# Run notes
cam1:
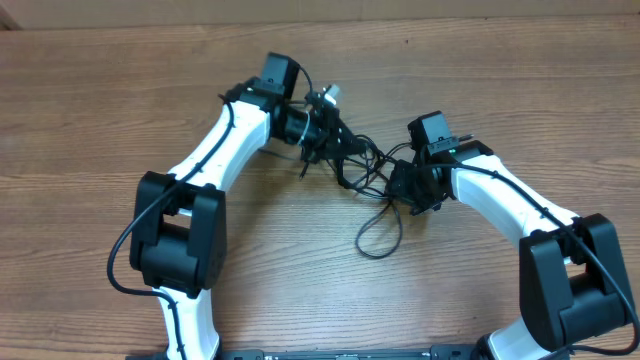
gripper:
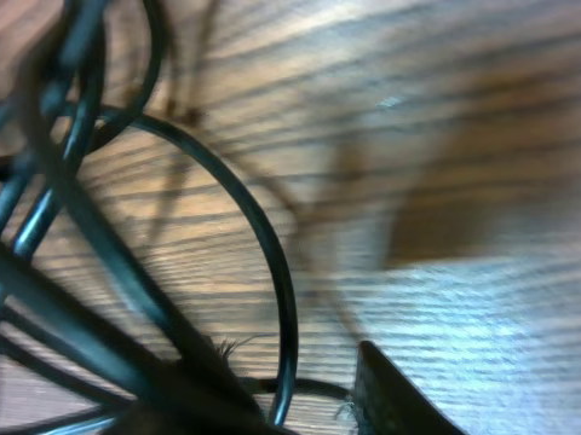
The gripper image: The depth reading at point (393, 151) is 9.9 cm.
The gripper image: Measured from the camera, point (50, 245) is 15.9 cm away.
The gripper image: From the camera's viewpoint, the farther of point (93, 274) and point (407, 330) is point (93, 274).
